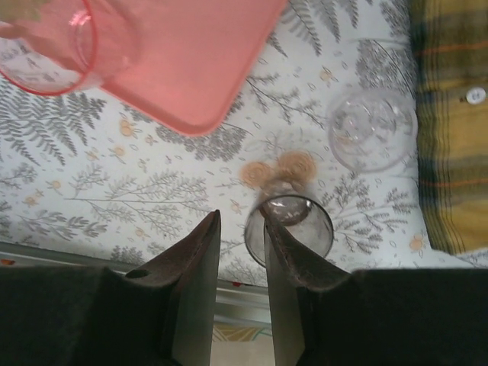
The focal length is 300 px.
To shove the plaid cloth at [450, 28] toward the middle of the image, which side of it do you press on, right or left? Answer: right
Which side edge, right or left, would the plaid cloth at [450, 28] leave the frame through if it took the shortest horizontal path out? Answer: right
